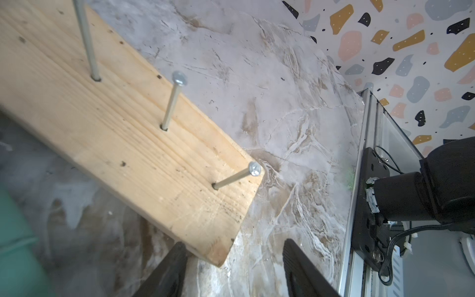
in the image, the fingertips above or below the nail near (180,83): below
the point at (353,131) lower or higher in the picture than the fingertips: higher
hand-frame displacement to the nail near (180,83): left 3 cm, up 8 cm, forward 2 cm
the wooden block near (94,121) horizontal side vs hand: left
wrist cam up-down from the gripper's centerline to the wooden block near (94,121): up 6 cm
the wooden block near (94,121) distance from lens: 10 cm
